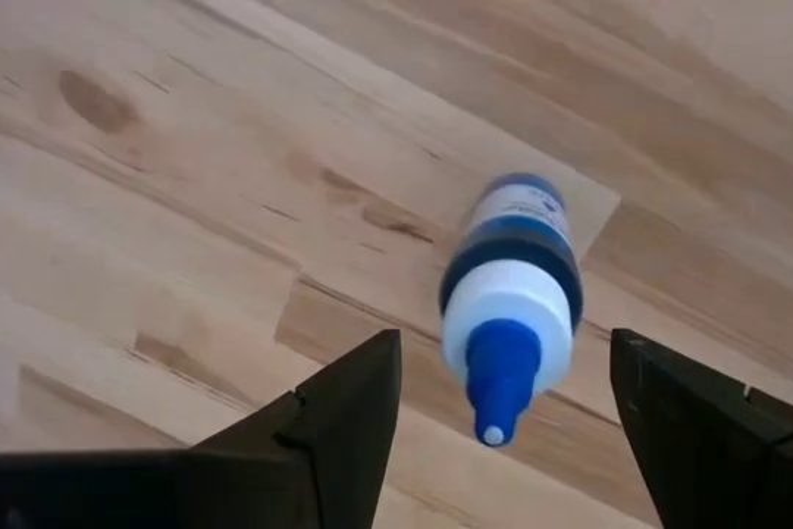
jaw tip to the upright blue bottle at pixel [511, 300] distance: 1.9 centimetres.
